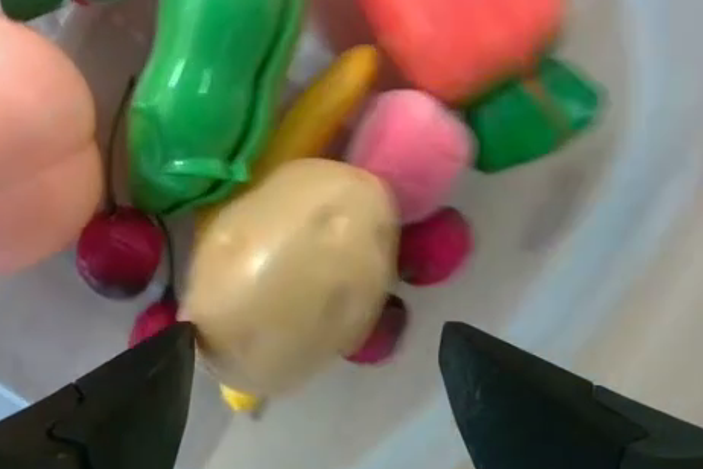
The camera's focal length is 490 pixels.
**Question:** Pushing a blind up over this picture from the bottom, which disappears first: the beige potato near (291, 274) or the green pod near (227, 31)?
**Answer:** the beige potato

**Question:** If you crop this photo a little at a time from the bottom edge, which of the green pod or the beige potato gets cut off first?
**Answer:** the beige potato

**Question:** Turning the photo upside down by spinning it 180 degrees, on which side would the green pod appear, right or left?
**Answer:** right

